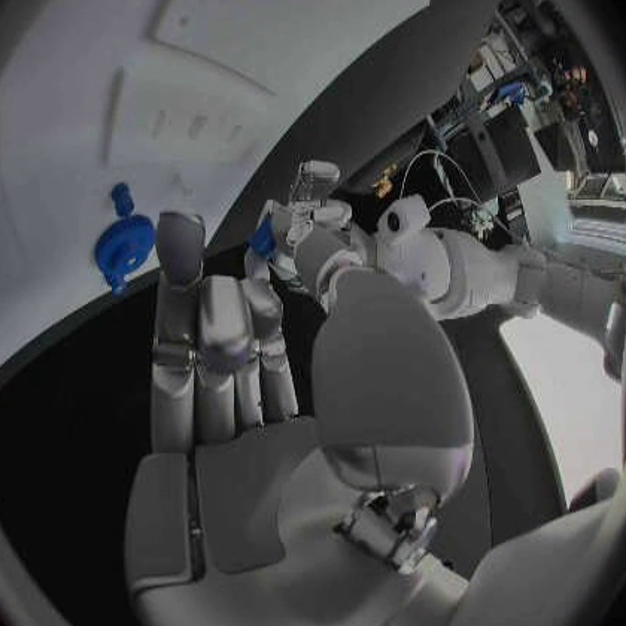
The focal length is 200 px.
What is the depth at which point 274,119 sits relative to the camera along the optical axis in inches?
5.90

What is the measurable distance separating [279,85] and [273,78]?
1.2cm

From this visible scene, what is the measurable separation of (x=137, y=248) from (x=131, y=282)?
0.390 ft

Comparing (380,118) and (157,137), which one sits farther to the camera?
(380,118)

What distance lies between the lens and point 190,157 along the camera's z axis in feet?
0.38

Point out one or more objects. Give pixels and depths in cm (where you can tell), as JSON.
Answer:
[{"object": "slotted block", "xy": [182, 124], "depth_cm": 8.6}, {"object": "board", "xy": [79, 82]}]

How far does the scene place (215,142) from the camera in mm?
123

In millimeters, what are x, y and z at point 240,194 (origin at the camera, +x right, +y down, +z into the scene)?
(-98, -130, 244)

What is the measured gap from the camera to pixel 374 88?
0.19 m

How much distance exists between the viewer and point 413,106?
11.59 inches

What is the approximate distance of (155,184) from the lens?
11.4 centimetres

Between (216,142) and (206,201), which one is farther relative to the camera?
(206,201)

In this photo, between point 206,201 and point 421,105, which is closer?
point 206,201

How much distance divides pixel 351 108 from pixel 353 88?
1.45 inches

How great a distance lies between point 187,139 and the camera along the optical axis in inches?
3.88

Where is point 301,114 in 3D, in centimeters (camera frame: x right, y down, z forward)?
(-0.9, -16.7, 17.0)

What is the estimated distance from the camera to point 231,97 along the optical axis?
0.10 metres

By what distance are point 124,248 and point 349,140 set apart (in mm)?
360
